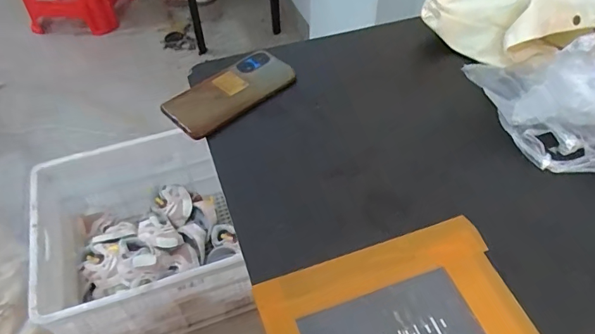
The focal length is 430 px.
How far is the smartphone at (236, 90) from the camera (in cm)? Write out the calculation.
Edge pixels: (176, 124), (283, 61)
True span across the view: about 15.5 cm
Span in the image = sqrt((283 - 176)^2 + (124 - 61)^2) = 124 px
Distance from the camera = focal length * true span / span in the image = 430 * 15.5 / 124 = 53.8 cm
